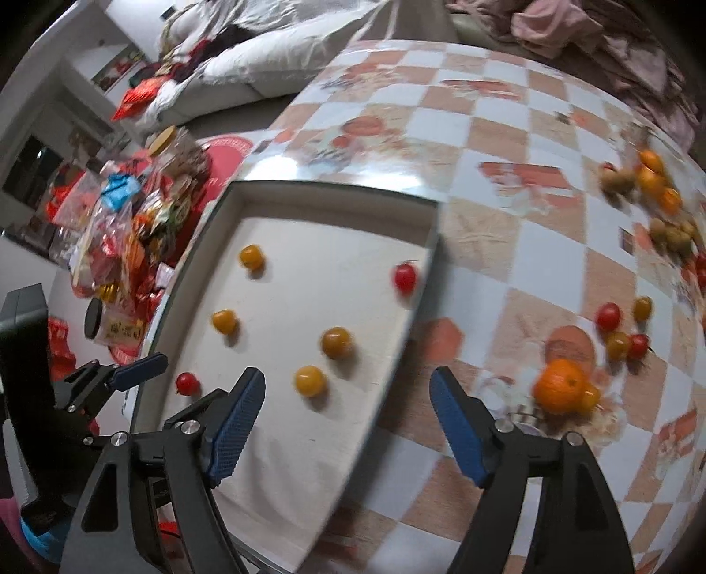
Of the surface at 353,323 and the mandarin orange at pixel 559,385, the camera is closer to the mandarin orange at pixel 559,385.
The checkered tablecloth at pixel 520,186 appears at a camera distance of 19.0 centimeters.
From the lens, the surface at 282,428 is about 18.5 centimeters away.
